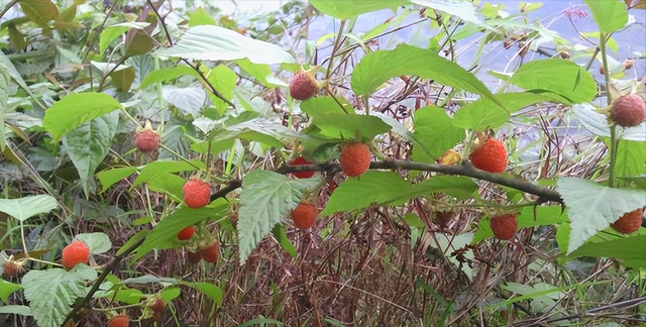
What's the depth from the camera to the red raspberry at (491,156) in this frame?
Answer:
about 0.419 m
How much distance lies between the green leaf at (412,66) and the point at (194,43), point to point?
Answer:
about 0.094 m
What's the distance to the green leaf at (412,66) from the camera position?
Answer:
about 0.383 m
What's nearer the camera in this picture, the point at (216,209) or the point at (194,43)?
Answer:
the point at (194,43)
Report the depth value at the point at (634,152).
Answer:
about 0.427 m
